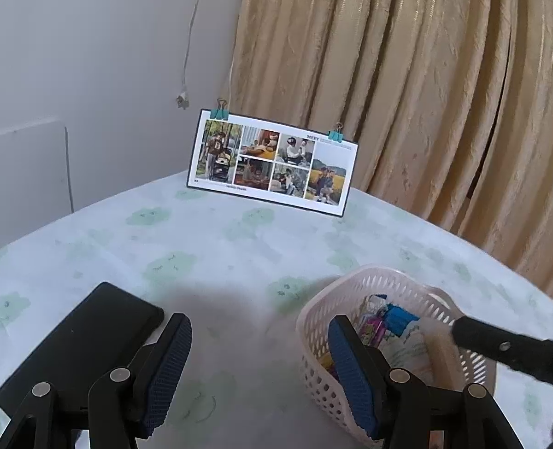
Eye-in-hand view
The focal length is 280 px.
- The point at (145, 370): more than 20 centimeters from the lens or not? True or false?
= false
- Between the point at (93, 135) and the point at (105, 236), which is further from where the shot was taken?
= point at (93, 135)
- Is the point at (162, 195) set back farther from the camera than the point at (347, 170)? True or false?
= false
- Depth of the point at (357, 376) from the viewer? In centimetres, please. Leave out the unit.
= 7.9
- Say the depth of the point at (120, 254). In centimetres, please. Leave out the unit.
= 28.3
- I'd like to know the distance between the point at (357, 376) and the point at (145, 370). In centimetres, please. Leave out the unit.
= 6.6
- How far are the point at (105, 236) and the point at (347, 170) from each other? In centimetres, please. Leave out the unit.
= 41.2
